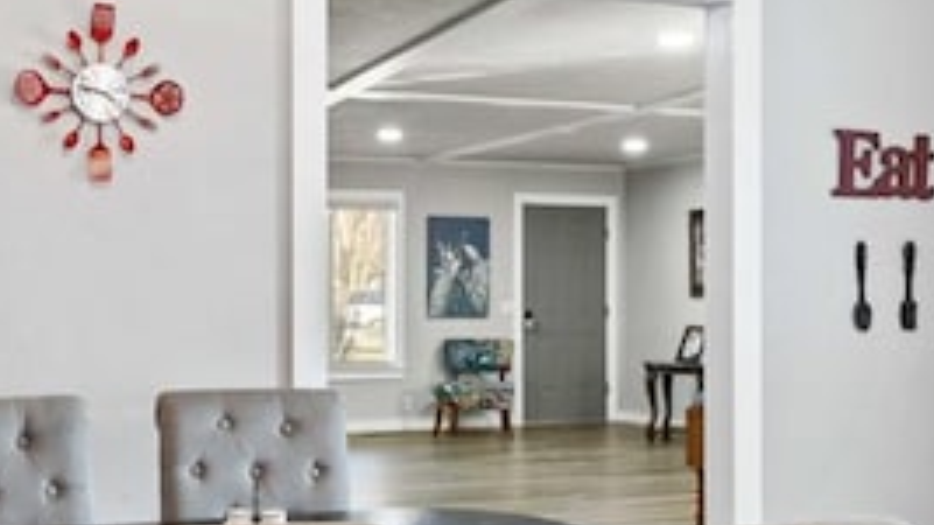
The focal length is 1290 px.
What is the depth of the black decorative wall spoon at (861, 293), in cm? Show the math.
Opposite edges: (862, 241), (862, 334)
Physical size across the view: about 27.8 cm
Size in pixels = 334 - 241 = 93 px
Distance from the camera = focal length * physical size / size in pixels = 1290 * 27.8 / 93 = 385.6 cm
